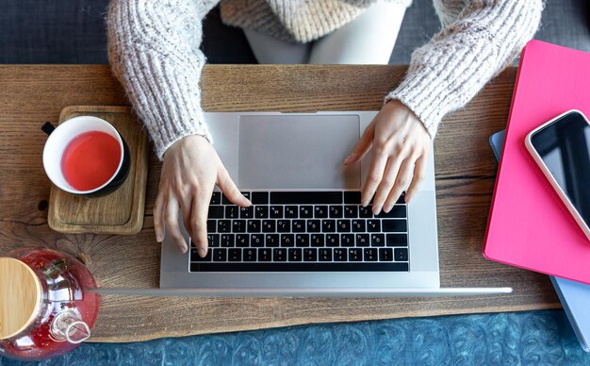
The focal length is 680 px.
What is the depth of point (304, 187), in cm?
85.2
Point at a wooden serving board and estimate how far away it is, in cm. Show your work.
Pixel: (116, 202)
Edges: (91, 233), (127, 107)
Span in pixels = √((127 - 91)² + (233 - 107)²) = 131 px
Real span ≈ 16.3 cm
Depth = focal length × real span / span in pixels = 680 × 16.3 / 131 = 84.6 cm
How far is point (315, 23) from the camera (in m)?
1.036
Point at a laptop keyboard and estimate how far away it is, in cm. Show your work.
Pixel: (303, 235)
Edges: (192, 246), (407, 233)
Span in pixels = √((407 - 192)² + (246 - 233)²) = 215 px
Real span ≈ 26.4 cm
Depth = focal length × real span / span in pixels = 680 × 26.4 / 215 = 83.5 cm
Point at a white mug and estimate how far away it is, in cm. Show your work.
Pixel: (67, 138)
Edges: (41, 128), (127, 174)
Span in pixels = √((127 - 41)² + (174 - 128)²) = 98 px
Real span ≈ 11.6 cm
Depth = focal length × real span / span in pixels = 680 × 11.6 / 98 = 80.5 cm
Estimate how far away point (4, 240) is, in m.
0.860
